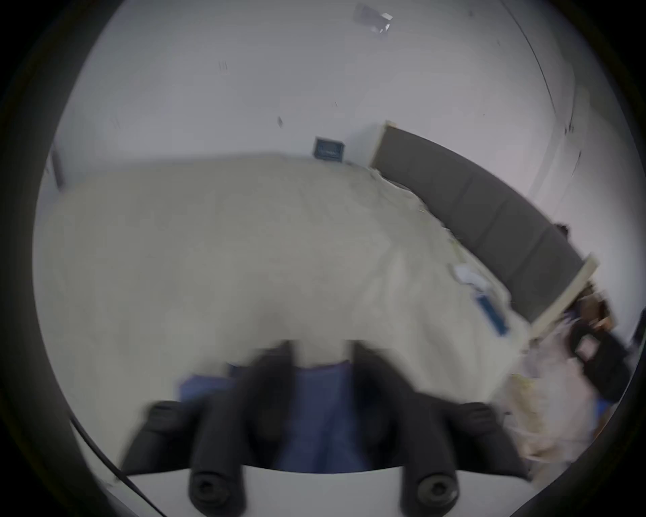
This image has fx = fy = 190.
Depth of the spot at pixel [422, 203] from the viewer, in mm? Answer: Roughly 725 millimeters from the viewpoint.
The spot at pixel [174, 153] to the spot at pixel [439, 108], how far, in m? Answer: My estimate is 1.720 meters.
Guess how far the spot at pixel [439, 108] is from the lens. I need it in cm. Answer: It's 91.9 centimeters away.
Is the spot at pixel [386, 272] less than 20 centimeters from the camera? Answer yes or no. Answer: no
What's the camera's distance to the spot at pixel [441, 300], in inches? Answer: The spot at pixel [441, 300] sits about 15.7 inches away.
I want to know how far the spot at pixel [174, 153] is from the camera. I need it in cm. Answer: The spot at pixel [174, 153] sits about 71.4 centimeters away.
